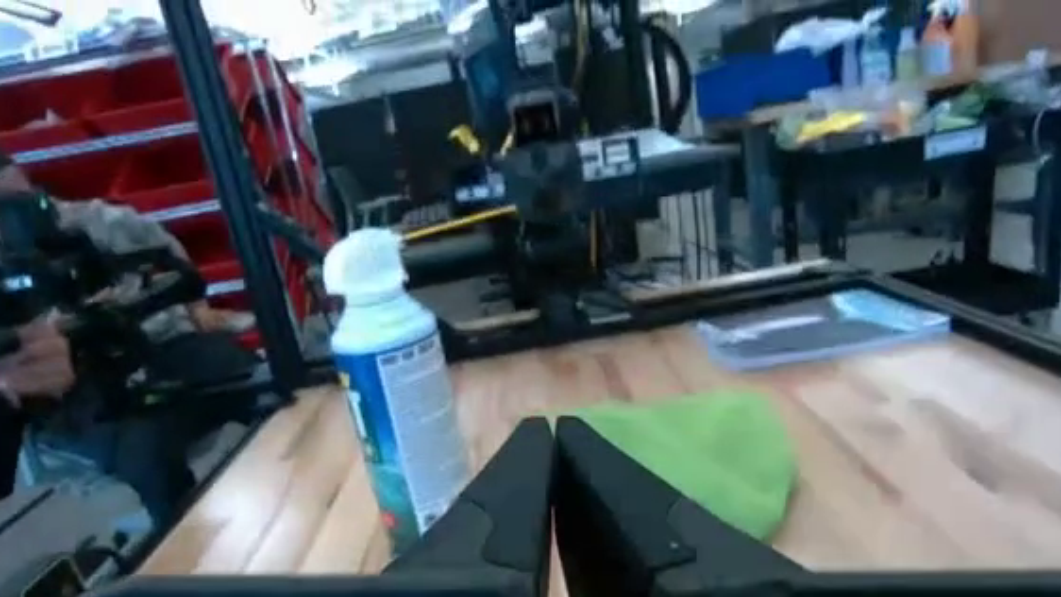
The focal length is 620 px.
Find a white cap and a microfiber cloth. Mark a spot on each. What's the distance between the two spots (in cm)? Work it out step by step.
White cap: at (363, 263), depth ≈ 36.0 cm
Microfiber cloth: at (708, 441), depth ≈ 41.1 cm
Difference across the image ≈ 24.7 cm
Depth difference = 41.1 − 36.0 = 5.1 cm
Straight-line distance = √(difference across the image² + depth difference²) = √(24.7² + 5.1²) = 25.2 cm
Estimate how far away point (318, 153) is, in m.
3.178
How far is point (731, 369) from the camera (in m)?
0.606
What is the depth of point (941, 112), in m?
2.283
